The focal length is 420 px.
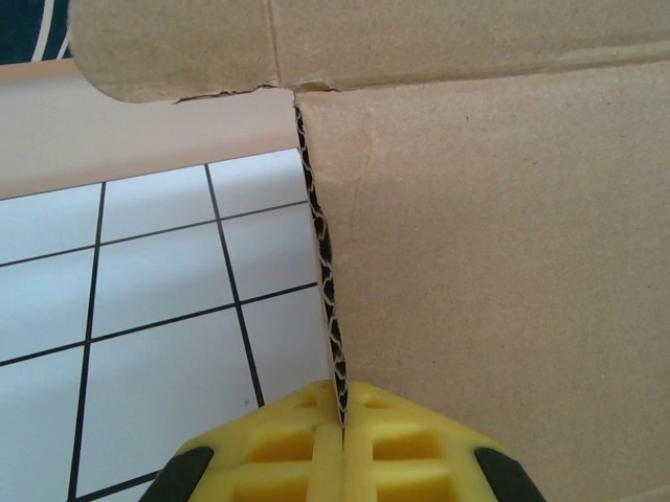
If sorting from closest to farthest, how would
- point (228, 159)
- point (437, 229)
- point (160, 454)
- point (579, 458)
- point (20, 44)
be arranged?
point (437, 229) → point (579, 458) → point (160, 454) → point (20, 44) → point (228, 159)

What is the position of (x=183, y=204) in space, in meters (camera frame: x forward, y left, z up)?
(0.380, 0.137, 0.045)

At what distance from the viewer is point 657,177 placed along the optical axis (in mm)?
116

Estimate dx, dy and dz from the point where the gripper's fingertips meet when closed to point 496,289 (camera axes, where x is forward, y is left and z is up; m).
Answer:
(0.023, -0.045, 0.024)

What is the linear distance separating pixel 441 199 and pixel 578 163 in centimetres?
4.0

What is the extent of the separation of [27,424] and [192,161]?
0.281 m

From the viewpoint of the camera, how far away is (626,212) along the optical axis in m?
0.118

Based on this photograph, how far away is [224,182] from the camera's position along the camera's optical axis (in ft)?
1.328

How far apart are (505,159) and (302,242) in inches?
9.63

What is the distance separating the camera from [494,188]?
0.359ft

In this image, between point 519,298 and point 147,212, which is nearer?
point 519,298

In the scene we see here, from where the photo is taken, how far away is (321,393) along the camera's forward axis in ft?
0.270

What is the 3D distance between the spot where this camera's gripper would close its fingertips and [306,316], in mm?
194

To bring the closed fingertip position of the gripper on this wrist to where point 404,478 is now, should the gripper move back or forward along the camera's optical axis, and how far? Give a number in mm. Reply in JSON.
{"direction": "back", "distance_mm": 35}

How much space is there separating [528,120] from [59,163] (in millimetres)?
427

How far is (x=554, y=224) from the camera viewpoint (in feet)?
0.377

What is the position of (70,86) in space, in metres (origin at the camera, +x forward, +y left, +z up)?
(0.355, 0.228, 0.145)

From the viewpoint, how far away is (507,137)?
4.19 inches

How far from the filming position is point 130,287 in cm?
30.7

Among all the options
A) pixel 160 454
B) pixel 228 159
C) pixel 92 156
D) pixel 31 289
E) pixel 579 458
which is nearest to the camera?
pixel 579 458

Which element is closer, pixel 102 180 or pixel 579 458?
pixel 579 458

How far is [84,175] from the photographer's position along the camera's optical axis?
406 millimetres

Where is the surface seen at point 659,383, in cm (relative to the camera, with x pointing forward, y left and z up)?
(14.3, -11.4, -4.5)

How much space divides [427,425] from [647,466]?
0.145 metres

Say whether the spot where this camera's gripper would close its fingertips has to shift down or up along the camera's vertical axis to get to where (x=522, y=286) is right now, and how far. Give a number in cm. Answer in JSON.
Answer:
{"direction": "up", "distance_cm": 2.5}

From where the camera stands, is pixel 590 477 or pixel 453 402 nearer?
pixel 453 402

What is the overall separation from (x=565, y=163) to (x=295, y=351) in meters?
0.197
